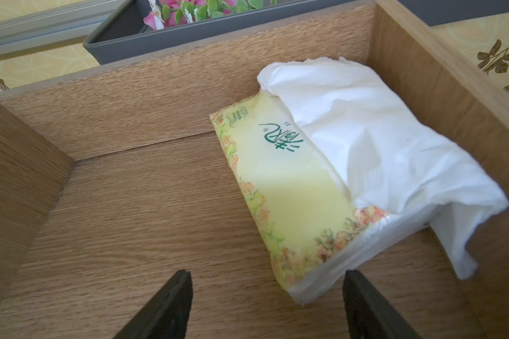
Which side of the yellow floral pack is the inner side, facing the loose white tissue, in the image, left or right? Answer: Right.
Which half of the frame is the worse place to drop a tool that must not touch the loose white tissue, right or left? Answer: Right.
